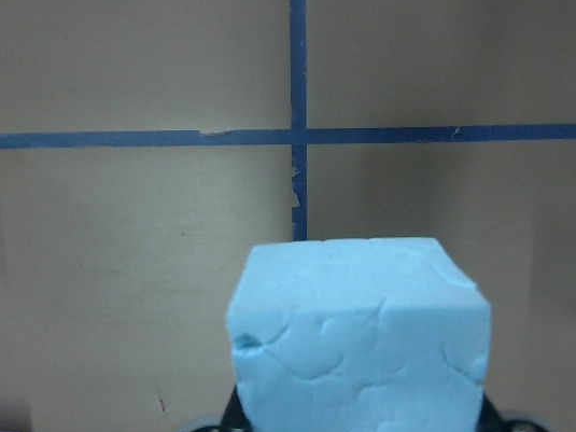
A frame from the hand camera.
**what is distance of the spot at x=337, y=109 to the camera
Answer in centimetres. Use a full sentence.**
The estimated depth of the spot at x=337, y=109 from the camera is 31.3 centimetres.

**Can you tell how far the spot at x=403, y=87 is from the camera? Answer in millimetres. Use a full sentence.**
The spot at x=403, y=87 sits 308 millimetres from the camera.

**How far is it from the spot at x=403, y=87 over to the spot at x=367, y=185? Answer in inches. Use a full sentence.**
The straight-line distance between the spot at x=403, y=87 and the spot at x=367, y=185 is 2.6 inches.

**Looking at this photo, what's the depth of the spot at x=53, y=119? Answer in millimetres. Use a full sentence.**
The camera sees the spot at x=53, y=119 at a depth of 327 millimetres.

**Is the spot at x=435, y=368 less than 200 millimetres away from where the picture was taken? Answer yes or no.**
yes

